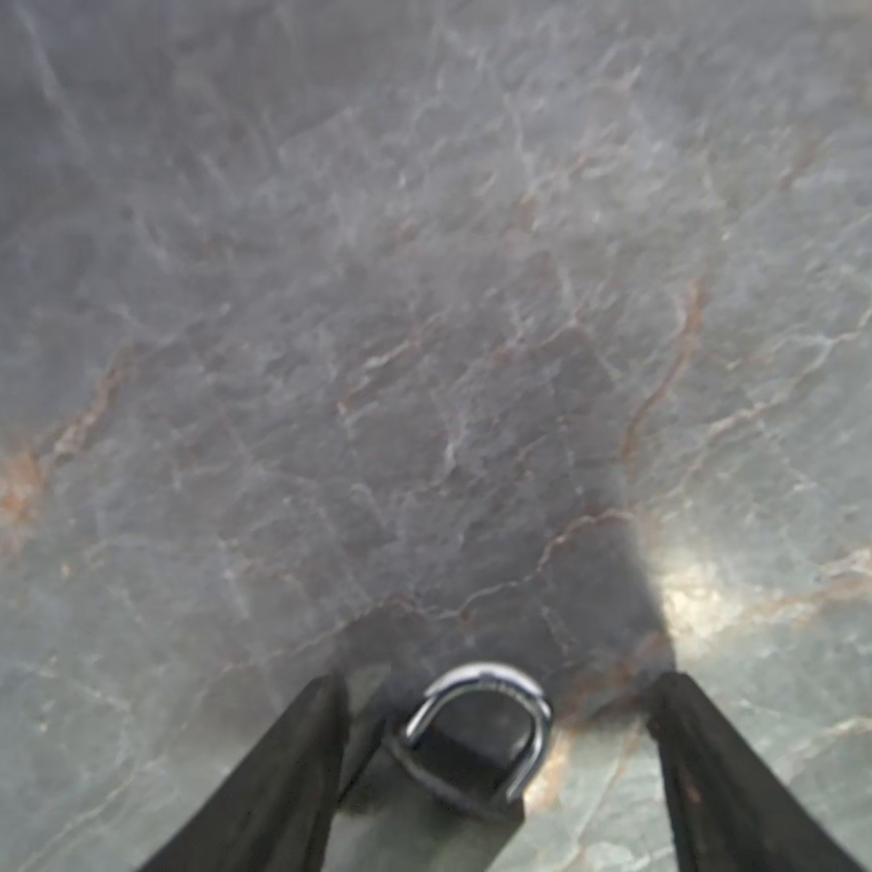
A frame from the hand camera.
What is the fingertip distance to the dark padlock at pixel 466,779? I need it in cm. 1.2 centimeters
